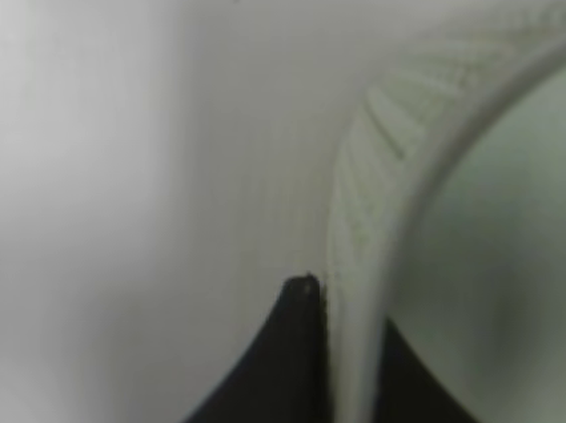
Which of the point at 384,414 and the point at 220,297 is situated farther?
the point at 220,297

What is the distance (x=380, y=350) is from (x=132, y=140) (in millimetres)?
79

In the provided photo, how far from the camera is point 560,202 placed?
0.15 metres

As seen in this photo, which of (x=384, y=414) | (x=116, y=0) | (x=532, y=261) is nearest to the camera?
(x=384, y=414)

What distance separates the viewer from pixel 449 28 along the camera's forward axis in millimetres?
143

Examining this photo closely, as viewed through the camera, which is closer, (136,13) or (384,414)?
(384,414)

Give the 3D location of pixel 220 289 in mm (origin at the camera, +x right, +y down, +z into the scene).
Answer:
(-15, 19, 160)

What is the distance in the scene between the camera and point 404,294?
0.16 metres

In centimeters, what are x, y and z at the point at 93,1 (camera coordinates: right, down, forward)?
(-3.9, -4.4, 13.5)

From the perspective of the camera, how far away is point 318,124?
0.15 meters

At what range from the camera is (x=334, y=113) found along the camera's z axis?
0.483 ft

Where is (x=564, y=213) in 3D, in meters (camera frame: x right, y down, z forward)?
(0.068, 0.001, 0.155)

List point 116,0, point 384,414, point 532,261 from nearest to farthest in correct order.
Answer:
point 384,414
point 116,0
point 532,261

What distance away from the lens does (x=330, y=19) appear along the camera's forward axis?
14.0cm

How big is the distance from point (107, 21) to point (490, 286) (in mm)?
107

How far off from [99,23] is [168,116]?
2.4 centimetres

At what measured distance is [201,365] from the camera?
167 mm

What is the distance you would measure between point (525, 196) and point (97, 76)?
0.10 m

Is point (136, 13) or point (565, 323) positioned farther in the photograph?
point (565, 323)

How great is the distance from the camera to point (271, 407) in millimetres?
80

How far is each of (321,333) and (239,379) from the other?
26mm

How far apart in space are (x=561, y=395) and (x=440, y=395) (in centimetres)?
10.3

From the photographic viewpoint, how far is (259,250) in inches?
6.20
